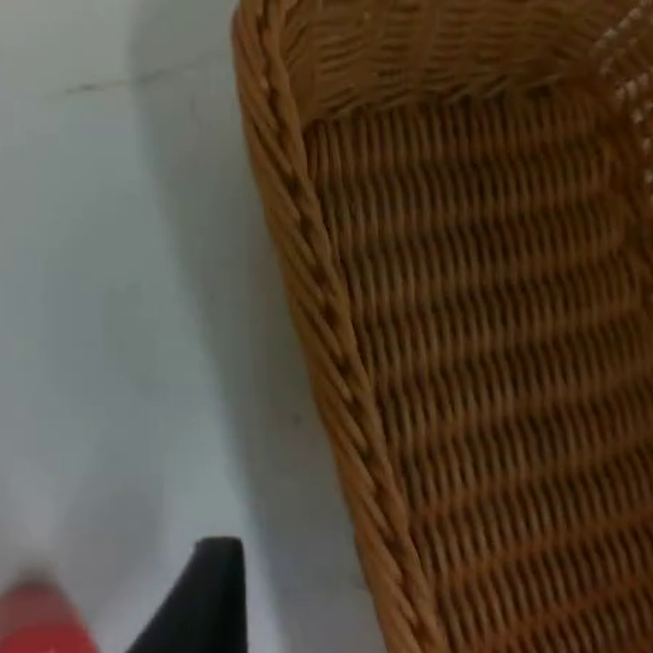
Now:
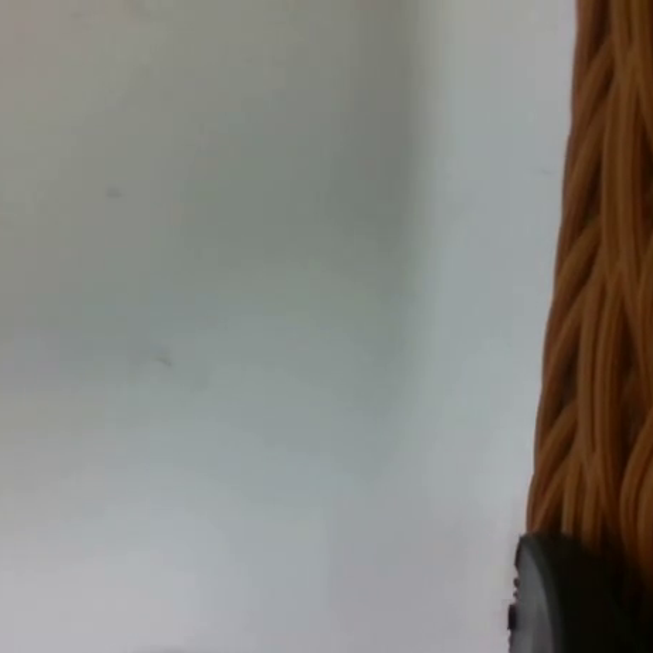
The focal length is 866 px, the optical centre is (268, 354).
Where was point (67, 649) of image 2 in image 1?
out of view
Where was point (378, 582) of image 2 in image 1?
out of view
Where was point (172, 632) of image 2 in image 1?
out of view
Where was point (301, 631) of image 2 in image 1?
out of view
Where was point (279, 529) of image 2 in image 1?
out of view
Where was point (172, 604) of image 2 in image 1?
out of view
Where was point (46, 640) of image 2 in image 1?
out of view
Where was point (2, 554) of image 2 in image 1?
out of view
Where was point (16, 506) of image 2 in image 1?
out of view
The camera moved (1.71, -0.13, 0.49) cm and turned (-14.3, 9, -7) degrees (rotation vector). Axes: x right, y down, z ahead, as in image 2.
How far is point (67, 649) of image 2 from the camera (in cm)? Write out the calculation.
In image 1: out of view, so can't triangulate
Estimated depth ≈ 30.2 cm
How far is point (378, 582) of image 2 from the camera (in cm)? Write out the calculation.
In image 1: out of view, so can't triangulate
Estimated depth ≈ 36.3 cm
